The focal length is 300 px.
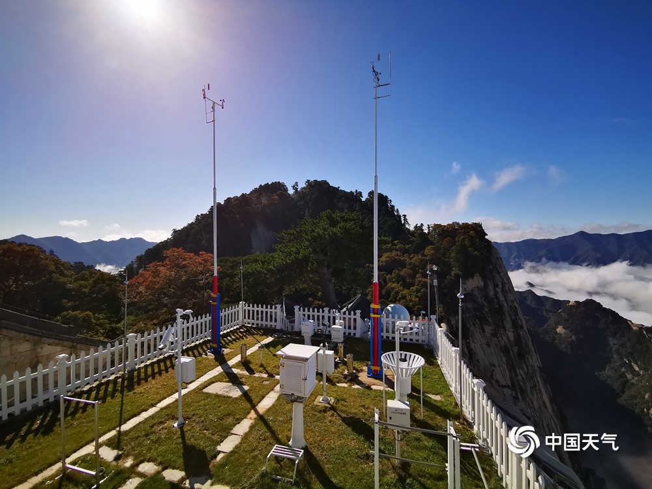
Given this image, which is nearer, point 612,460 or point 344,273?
point 344,273

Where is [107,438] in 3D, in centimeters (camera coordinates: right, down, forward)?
(-404, 359, 556)

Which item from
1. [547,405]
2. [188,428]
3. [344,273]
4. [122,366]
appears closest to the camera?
[188,428]

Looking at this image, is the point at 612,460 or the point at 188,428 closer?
the point at 188,428

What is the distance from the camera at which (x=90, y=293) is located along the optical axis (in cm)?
2309

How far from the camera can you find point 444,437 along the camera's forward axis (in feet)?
19.4

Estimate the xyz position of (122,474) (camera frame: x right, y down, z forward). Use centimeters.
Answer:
(-311, 352, 460)

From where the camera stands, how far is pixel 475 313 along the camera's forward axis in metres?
34.6

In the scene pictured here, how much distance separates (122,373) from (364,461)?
7527mm

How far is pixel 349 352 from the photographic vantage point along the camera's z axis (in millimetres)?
11086

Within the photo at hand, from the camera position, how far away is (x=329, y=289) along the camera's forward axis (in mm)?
20297

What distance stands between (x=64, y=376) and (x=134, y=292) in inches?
655

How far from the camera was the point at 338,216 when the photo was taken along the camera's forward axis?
70.8 ft

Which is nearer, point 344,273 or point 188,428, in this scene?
point 188,428

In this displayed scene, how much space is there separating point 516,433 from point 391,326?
7930mm

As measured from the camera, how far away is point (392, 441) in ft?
18.0

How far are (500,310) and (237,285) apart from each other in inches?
1249

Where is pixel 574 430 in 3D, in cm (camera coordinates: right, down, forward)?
(3569, 2678, 4325)

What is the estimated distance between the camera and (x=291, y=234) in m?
22.9

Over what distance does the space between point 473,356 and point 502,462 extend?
2951 cm

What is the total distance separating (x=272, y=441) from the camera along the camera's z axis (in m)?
5.48

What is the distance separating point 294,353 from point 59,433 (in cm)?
492

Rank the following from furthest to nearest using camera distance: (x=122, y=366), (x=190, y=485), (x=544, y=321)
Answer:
(x=544, y=321)
(x=122, y=366)
(x=190, y=485)
